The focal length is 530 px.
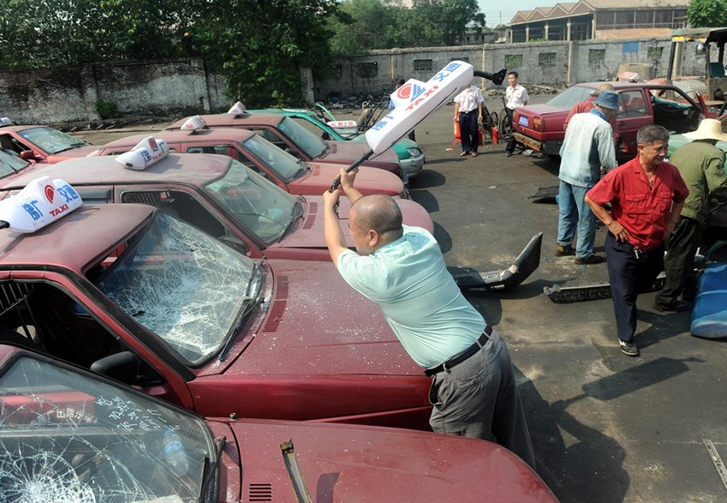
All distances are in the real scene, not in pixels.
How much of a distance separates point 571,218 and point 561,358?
234 centimetres

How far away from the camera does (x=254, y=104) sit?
870 inches

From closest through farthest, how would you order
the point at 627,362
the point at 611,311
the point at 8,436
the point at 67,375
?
the point at 8,436 < the point at 67,375 < the point at 627,362 < the point at 611,311

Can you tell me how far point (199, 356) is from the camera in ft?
8.74

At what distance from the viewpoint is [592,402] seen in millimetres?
3675

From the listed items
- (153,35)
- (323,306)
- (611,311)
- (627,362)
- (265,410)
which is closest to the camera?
(265,410)

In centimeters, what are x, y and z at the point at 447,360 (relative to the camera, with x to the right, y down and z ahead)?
(39, 51, 247)

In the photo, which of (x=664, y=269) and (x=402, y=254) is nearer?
(x=402, y=254)

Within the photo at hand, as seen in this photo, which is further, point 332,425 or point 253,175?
point 253,175

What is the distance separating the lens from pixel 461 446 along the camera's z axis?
7.18ft

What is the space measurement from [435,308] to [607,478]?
158 cm

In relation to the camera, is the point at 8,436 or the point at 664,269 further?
the point at 664,269

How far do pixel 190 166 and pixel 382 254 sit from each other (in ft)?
9.61

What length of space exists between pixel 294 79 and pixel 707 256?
18611mm

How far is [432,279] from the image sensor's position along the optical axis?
2.43m

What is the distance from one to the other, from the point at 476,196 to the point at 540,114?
7.18 ft

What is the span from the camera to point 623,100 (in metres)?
9.27

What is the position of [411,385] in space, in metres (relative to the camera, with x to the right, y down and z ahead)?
(0.24, 0.66, 2.62)

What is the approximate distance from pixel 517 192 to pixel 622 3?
55199mm

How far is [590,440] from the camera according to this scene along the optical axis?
332 centimetres

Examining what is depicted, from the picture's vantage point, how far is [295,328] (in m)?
2.91

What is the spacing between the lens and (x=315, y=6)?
20809mm

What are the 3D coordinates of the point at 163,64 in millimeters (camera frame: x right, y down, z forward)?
(-8280, -7746, 22117)
